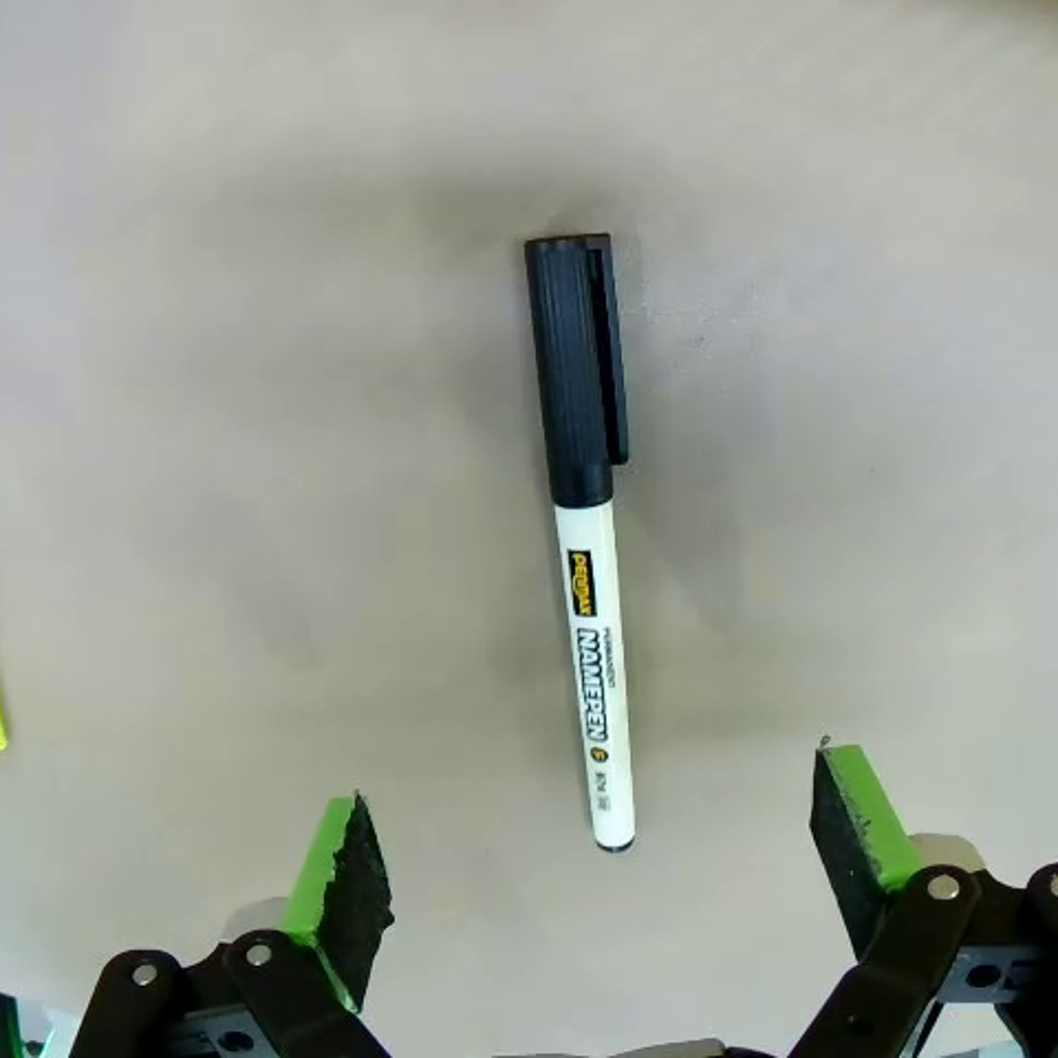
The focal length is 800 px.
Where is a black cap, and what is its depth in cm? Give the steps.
Position in the image: (567, 265)
Edges: (567, 236), (591, 506)
Size in the image = √((591 - 567)² + (506 - 236)²) = 271 px
Real size ≈ 5.0 cm
Distance = focal length · real size / size in the image = 800 · 5.0 / 271 = 14.8 cm
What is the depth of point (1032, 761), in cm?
18.2
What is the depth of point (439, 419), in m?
0.155
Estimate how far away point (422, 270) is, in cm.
14.5
